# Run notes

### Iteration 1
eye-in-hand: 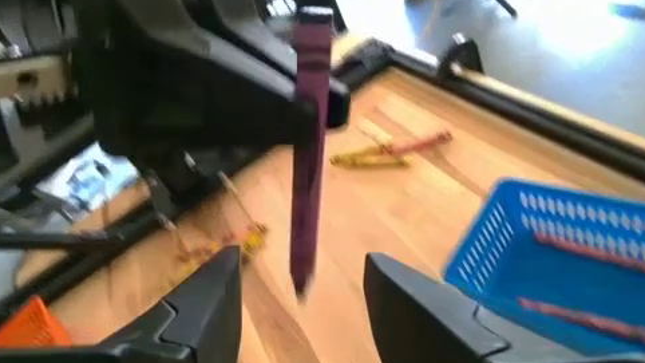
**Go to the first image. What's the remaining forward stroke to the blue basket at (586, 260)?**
21.3 cm.


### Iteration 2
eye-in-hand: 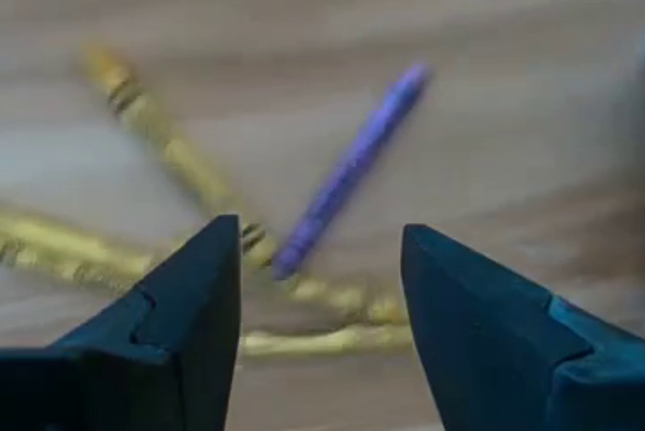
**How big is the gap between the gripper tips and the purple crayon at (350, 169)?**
8.5 cm.


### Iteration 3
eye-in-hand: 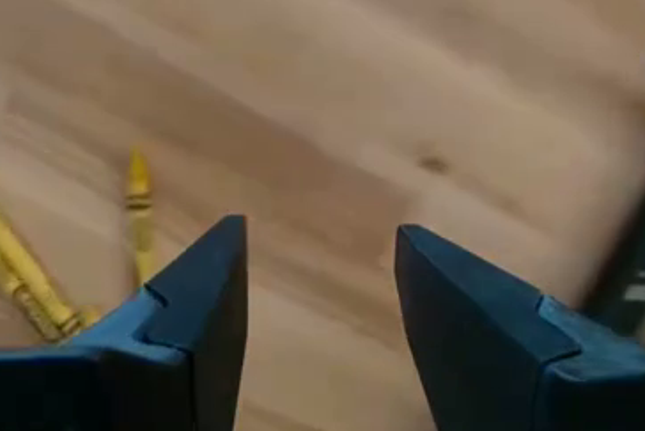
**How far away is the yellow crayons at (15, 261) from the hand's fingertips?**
17.8 cm.


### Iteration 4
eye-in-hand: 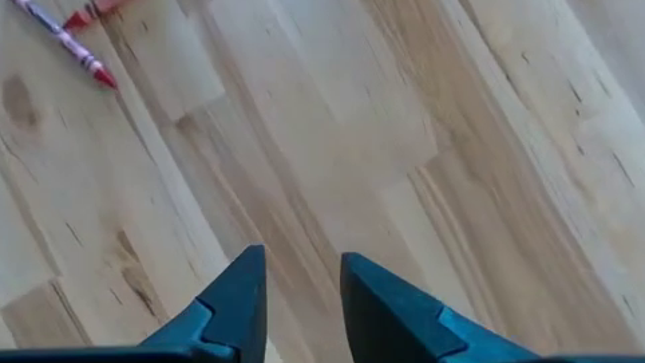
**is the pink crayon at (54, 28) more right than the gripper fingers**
Nope.


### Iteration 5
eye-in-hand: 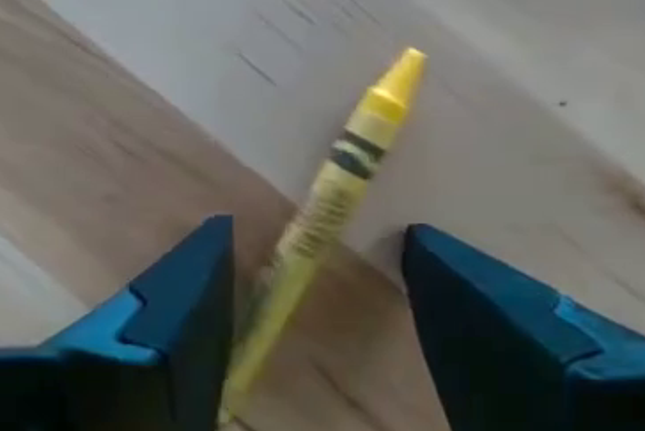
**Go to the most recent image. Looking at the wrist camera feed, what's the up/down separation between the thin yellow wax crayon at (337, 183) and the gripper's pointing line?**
Up: 1.2 cm.

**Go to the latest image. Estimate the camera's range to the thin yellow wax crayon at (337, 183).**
10.6 cm.

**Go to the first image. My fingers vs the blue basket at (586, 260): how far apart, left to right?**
Right: 24.4 cm.

